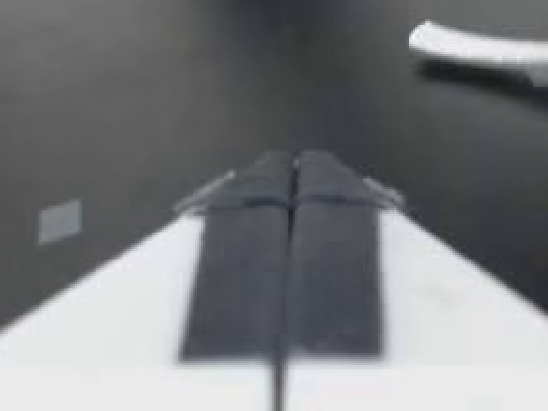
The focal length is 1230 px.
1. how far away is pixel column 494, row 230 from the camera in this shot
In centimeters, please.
44.2 centimeters
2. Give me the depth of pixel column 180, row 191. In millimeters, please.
509 millimeters
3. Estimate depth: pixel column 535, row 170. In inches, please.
18.1 inches
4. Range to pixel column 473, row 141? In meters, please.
0.480 meters
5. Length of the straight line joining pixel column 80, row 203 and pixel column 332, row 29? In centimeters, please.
14.1 centimeters
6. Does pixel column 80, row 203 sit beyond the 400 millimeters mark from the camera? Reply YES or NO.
YES
